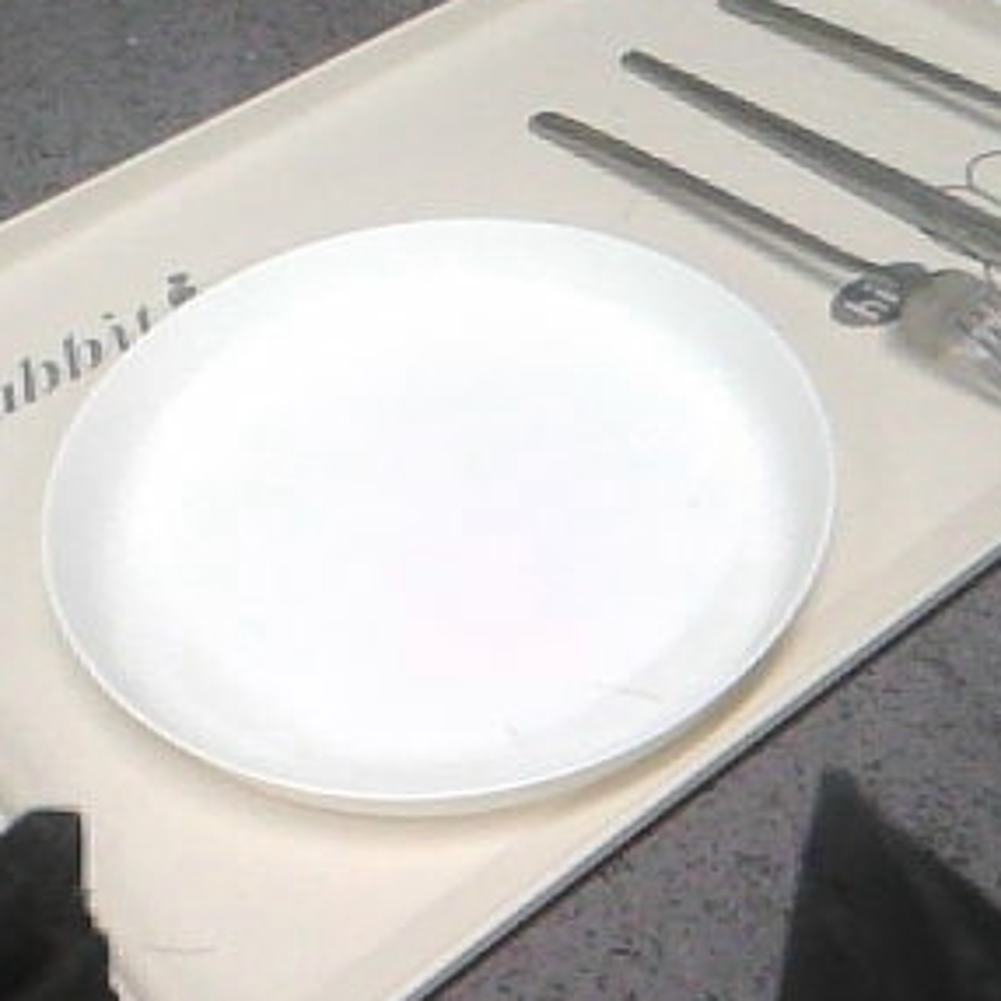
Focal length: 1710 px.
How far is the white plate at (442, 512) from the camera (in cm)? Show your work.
Physical size ≈ 18.0 cm
Edge pixels: (47, 516), (831, 516)
Apparent size = 831 − 47 = 784 px
Distance from the camera = focal length × physical size / apparent size = 1710 × 18.0 / 784 = 39.3 cm
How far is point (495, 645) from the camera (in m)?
0.381
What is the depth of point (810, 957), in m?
0.117
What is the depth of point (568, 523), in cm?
40.3
